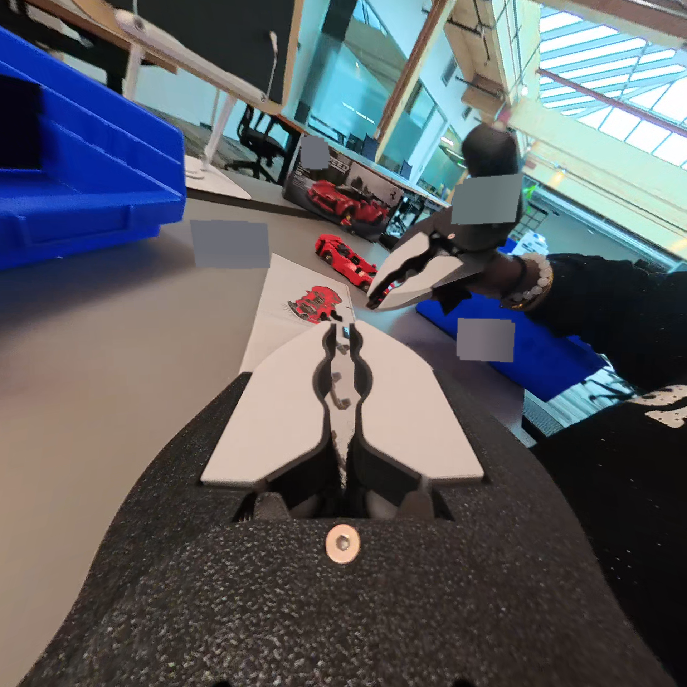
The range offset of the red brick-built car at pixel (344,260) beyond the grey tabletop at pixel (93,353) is 298 millimeters.
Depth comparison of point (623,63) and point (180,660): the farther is point (623,63).
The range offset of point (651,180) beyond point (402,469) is 4644 millimeters.
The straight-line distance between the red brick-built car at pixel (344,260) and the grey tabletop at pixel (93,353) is 368 millimeters.
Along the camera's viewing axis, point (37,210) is 174 millimeters out.
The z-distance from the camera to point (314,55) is 4632 millimeters.
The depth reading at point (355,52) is 4607 millimeters.
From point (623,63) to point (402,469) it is 7265 millimeters.
